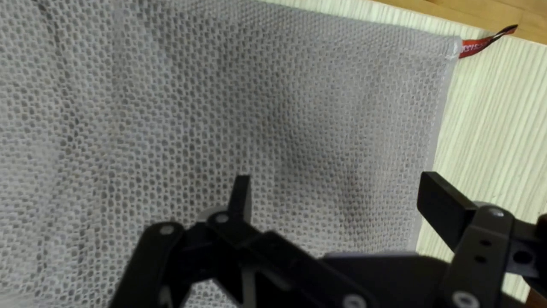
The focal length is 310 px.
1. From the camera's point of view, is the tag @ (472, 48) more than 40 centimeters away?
Nope.
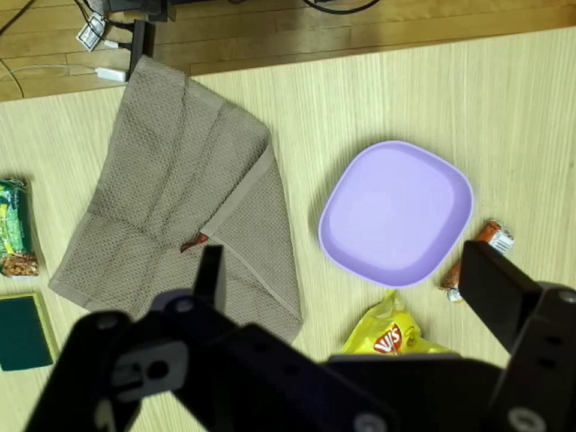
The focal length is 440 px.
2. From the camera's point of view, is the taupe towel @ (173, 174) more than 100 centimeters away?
Nope.
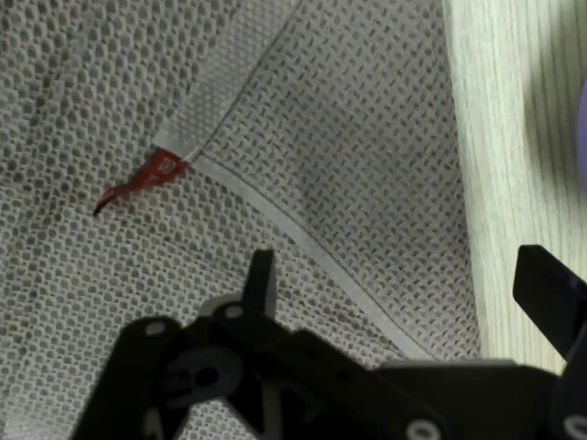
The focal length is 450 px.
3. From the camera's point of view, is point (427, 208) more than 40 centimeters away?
Nope.
